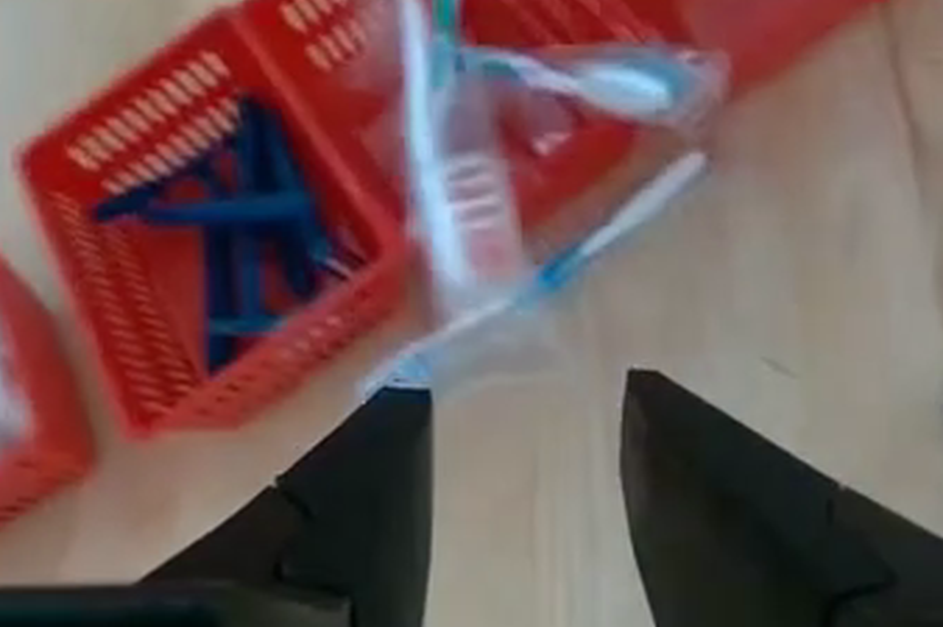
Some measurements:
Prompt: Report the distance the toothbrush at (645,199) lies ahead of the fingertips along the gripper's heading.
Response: 24.0 cm along the approach axis.

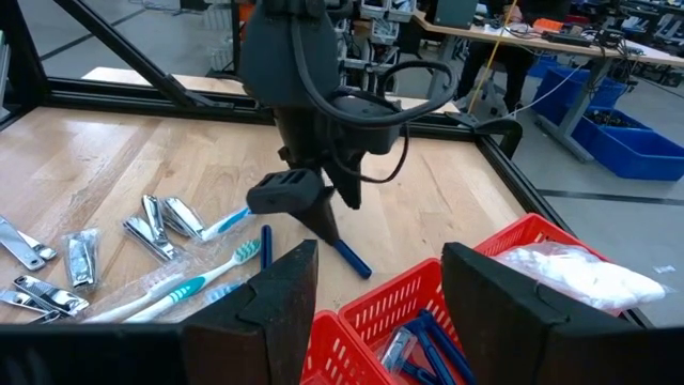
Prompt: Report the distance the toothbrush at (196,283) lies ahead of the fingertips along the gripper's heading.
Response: 16.6 cm along the approach axis.

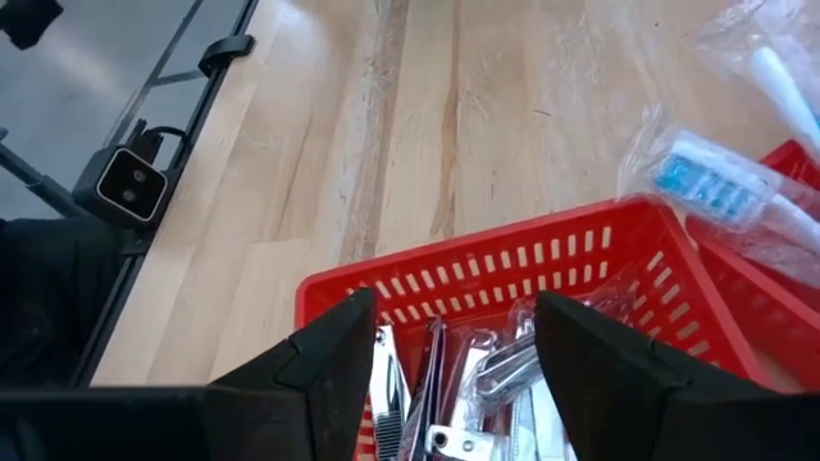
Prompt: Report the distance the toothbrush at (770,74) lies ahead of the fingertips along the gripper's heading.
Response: 6.1 cm along the approach axis.

